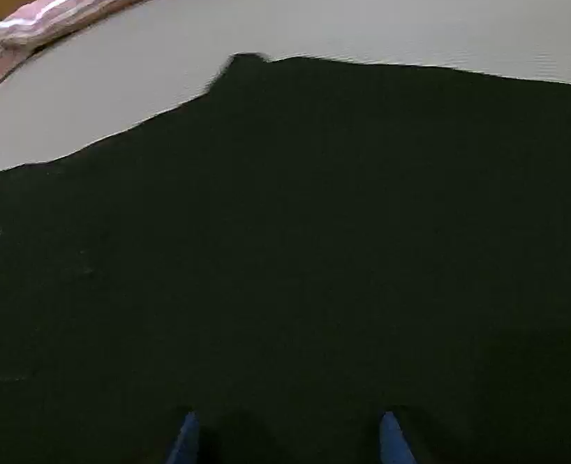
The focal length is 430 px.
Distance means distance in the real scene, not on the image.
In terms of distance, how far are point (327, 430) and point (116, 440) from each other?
0.256ft

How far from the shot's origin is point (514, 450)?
95 mm

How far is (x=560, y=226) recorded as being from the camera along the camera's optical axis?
0.129 metres

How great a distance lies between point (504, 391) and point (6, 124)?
49.9cm

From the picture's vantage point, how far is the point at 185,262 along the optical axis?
16.9cm

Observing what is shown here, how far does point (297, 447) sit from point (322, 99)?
0.450 ft

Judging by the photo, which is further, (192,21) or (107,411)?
(192,21)

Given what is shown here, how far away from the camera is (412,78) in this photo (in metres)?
0.173

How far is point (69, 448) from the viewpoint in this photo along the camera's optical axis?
136 millimetres

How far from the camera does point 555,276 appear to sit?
12.0 centimetres

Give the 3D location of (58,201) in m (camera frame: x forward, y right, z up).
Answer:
(0.200, -0.116, 0.020)

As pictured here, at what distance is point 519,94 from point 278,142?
4.18 inches

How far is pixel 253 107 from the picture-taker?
190mm

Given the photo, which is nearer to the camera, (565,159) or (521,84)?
(565,159)

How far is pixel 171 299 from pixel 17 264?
101 mm

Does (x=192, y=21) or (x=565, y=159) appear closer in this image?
(x=565, y=159)

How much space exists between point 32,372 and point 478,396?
7.02 inches

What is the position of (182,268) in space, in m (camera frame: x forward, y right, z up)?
(0.168, -0.041, -0.014)

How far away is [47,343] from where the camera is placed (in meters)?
0.167

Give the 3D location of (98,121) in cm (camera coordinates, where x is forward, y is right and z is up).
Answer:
(30.3, -14.2, 9.0)

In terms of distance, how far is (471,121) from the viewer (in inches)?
6.21

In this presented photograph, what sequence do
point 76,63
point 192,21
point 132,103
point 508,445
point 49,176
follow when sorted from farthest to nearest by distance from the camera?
1. point 76,63
2. point 192,21
3. point 132,103
4. point 49,176
5. point 508,445

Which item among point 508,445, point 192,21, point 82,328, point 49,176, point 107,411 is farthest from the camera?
point 192,21
